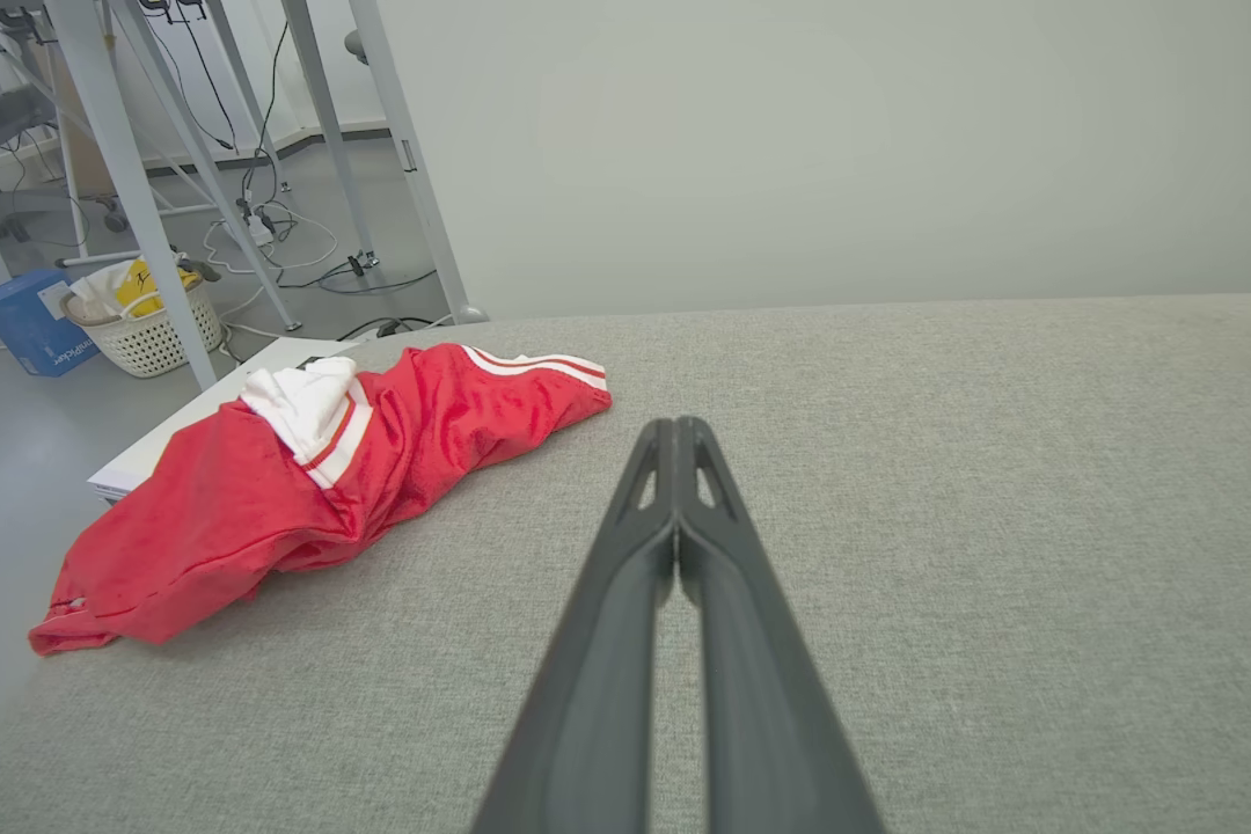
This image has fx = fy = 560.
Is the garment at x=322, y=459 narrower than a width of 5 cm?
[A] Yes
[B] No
[B]

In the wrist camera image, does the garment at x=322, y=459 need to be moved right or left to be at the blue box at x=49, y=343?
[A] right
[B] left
[B]

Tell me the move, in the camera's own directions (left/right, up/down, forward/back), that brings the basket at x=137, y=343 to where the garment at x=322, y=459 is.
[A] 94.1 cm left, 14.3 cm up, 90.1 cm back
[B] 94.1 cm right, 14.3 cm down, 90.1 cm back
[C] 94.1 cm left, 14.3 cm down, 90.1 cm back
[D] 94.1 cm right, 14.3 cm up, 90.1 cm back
[B]

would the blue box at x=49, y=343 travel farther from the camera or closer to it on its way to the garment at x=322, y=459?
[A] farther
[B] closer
[B]

